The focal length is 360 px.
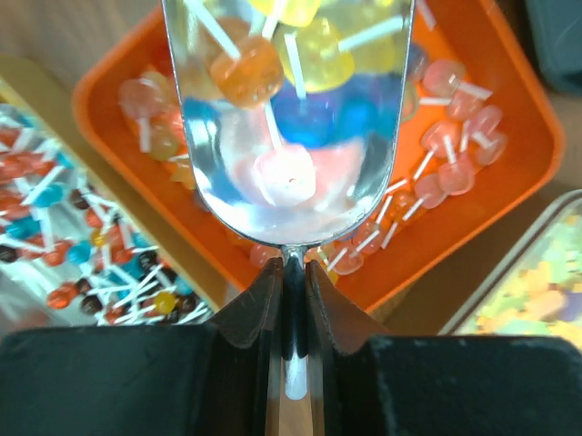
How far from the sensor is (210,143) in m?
0.102

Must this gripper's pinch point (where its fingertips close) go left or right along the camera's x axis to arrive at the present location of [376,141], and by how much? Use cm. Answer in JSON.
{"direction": "right", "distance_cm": 2.4}

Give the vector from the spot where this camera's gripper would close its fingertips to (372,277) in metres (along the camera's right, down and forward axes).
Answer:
(0.049, 0.017, 0.081)

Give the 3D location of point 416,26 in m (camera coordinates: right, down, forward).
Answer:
(0.070, -0.118, 0.211)

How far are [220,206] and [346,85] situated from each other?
50mm

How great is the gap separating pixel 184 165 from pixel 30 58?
10.4 cm

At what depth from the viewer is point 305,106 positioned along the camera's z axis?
10.1cm

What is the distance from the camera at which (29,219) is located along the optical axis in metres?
0.221

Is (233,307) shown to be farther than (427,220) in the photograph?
No

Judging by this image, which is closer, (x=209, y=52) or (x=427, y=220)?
(x=209, y=52)

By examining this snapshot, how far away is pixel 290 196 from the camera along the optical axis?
0.357ft

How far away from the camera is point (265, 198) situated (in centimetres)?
10.8

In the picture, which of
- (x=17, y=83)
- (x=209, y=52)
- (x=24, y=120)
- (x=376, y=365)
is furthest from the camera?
(x=24, y=120)

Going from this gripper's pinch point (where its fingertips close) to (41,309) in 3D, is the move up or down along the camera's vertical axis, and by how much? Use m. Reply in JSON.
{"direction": "down", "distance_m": 0.041}

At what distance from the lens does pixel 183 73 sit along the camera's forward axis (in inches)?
3.76

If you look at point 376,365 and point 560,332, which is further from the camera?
point 560,332

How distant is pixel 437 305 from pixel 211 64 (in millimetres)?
205

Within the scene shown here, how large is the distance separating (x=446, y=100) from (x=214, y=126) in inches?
6.77

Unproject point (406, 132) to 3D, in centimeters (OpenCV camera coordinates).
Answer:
(6.9, -5.9, 22.8)

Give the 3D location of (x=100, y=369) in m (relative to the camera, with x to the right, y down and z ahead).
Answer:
(-0.018, 0.013, 0.032)

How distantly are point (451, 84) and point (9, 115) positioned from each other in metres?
0.257

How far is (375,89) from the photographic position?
0.099m

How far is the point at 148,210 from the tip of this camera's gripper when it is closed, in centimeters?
9.6

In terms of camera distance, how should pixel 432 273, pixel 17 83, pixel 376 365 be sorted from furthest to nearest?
1. pixel 432 273
2. pixel 17 83
3. pixel 376 365

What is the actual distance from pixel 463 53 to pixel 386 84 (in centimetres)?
14.1

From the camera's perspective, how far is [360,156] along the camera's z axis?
10.8 cm

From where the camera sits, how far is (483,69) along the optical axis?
0.197 metres
